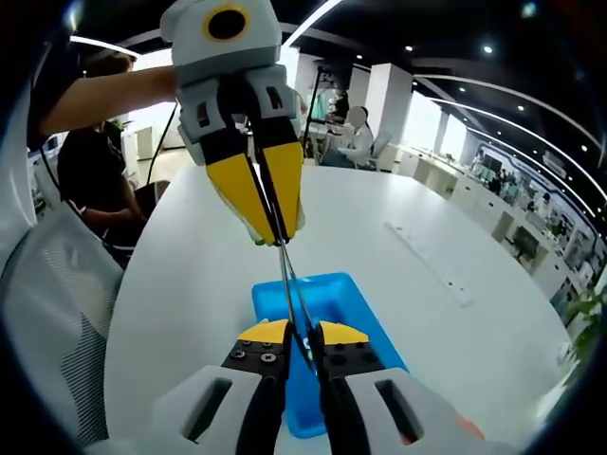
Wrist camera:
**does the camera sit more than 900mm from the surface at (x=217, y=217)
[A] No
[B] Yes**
A

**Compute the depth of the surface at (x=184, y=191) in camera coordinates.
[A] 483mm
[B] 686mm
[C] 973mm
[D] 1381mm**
A

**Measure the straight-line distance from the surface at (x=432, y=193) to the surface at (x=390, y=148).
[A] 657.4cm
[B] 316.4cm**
B

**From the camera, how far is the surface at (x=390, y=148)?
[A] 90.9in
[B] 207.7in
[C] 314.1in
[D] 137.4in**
D

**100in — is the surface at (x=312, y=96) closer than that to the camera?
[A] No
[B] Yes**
B

